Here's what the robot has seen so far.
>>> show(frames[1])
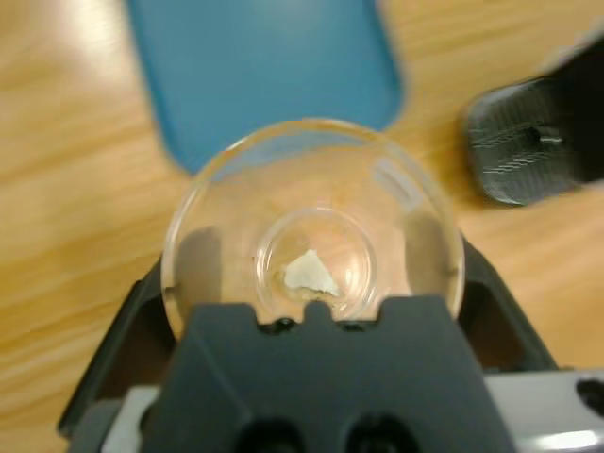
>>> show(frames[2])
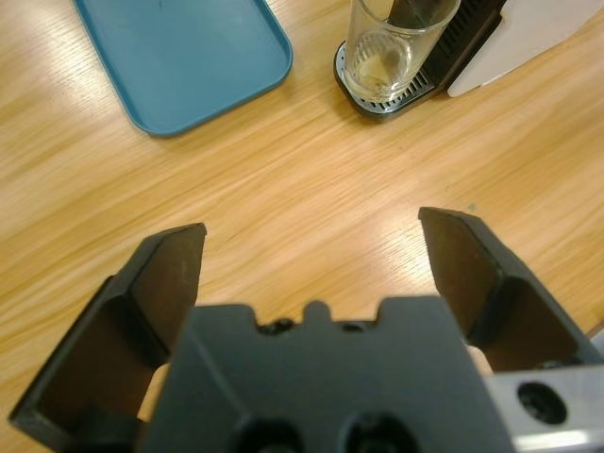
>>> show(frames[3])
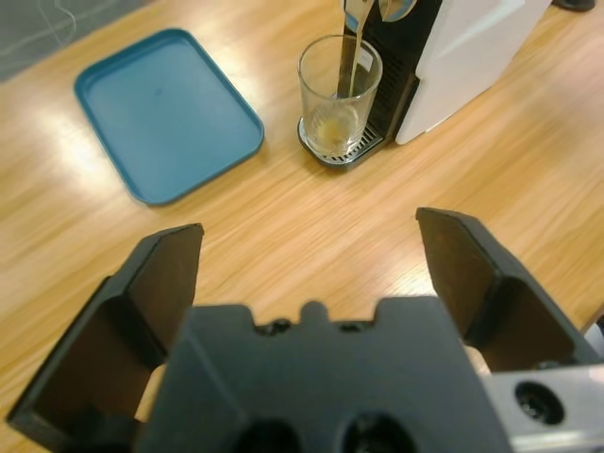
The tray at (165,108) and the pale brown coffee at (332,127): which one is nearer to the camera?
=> The pale brown coffee
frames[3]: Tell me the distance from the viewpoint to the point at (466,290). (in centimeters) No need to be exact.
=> 9 centimeters
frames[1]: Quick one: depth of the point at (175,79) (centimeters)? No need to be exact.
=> 19 centimeters
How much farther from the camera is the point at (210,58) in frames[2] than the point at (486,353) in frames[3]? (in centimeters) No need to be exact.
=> 20 centimeters
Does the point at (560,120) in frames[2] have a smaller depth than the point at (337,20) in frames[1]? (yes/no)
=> No
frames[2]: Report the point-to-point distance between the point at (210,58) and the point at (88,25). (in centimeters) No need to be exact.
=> 13 centimeters
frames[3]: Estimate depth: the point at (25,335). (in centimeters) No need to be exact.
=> 27 centimeters
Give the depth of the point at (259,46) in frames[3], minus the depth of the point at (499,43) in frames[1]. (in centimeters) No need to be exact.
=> 17 centimeters
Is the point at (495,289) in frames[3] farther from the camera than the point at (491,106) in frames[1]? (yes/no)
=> No
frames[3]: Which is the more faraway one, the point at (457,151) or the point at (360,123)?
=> The point at (457,151)
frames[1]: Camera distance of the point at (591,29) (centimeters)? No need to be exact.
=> 23 centimeters
